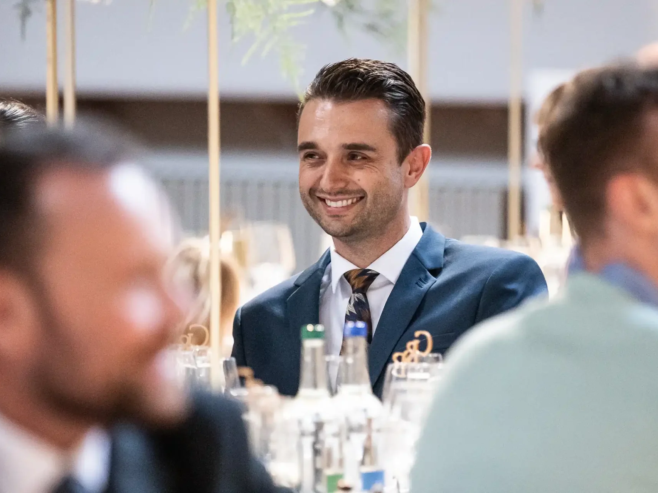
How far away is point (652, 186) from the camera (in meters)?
2.02

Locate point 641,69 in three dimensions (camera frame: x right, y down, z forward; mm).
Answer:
(355, -201, 2135)

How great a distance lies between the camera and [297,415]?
10.9ft

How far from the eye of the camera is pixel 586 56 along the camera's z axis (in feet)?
44.7

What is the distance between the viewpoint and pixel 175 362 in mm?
1227

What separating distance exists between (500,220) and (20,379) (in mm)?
13794

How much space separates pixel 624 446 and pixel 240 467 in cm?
64

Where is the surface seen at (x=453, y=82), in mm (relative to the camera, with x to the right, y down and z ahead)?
(910, -1198, 13707)

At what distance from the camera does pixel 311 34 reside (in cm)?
563

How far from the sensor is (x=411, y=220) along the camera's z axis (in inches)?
192

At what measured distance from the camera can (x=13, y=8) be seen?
5.33 m

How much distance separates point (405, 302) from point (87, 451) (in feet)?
10.6

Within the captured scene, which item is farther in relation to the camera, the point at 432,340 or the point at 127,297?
the point at 432,340

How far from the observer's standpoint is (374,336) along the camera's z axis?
4386mm

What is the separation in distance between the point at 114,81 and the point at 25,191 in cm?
981

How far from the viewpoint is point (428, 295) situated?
4514 millimetres

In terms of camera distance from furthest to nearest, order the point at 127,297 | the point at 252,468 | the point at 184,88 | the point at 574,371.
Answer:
the point at 184,88 > the point at 574,371 > the point at 252,468 > the point at 127,297

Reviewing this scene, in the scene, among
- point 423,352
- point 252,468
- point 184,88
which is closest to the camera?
point 252,468

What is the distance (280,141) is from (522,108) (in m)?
2.02

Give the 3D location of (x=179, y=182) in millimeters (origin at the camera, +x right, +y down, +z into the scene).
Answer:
(-1047, -451, 13216)

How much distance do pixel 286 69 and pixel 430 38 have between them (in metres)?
7.73

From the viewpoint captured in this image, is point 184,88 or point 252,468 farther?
point 184,88

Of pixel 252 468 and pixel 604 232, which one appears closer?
pixel 252 468
